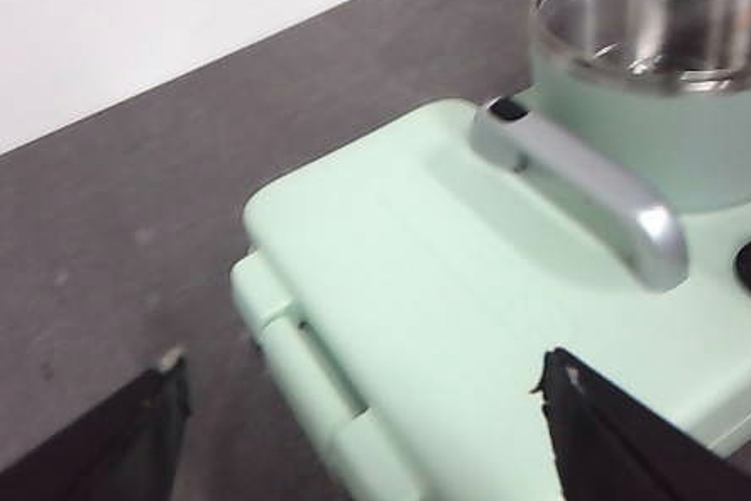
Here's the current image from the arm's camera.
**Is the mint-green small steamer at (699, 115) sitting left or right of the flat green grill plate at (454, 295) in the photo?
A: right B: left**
A

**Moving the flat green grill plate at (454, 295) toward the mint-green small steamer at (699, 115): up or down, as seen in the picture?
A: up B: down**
A

